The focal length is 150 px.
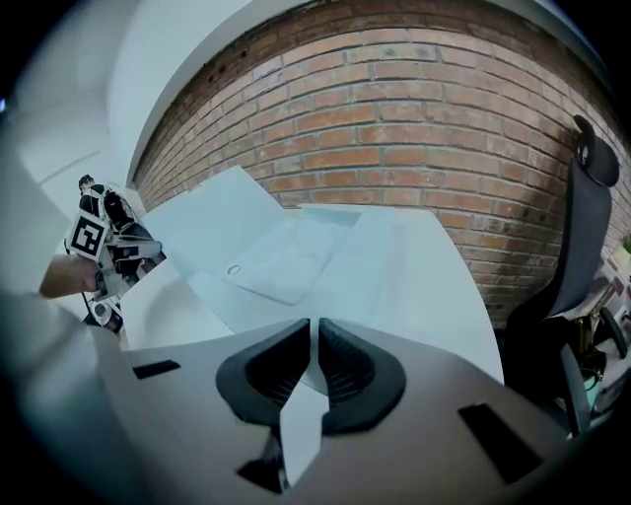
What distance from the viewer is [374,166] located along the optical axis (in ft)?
1.231

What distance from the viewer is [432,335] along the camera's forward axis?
12.6cm

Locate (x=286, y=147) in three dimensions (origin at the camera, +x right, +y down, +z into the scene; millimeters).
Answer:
(-98, -328, 428)

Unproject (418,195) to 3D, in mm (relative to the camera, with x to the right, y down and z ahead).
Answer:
(296, -151, 371)

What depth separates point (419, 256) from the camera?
23.2cm

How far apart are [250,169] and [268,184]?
101mm

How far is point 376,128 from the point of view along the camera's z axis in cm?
31.6

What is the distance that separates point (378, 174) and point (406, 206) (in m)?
0.131

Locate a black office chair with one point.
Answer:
(584, 248)

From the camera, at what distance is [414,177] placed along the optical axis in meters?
0.348

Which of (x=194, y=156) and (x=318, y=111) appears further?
(x=194, y=156)

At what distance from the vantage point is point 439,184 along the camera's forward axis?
329 mm

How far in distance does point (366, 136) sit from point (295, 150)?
0.221 m

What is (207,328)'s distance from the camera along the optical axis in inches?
6.89

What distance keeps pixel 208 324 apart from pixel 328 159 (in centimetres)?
48.8

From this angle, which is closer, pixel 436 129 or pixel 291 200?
pixel 436 129

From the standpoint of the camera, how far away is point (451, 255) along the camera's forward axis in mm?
214
